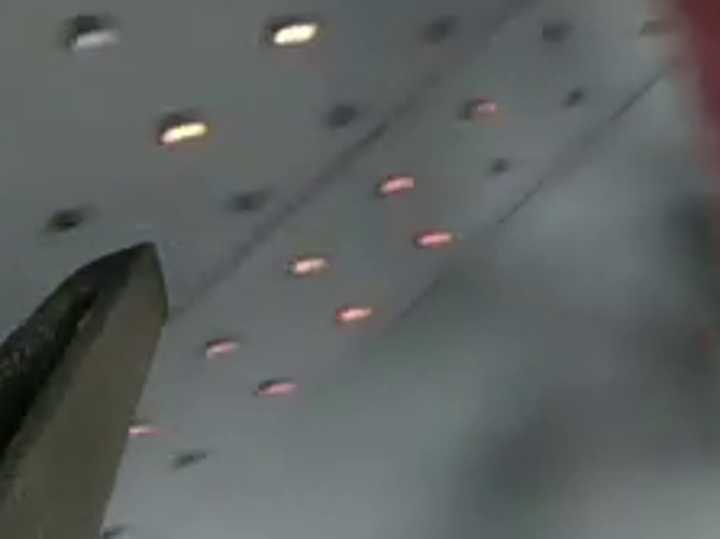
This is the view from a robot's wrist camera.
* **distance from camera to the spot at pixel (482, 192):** 0.258m
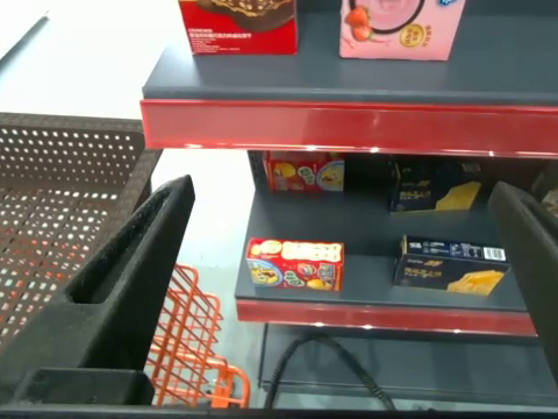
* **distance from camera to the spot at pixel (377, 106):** 0.300m
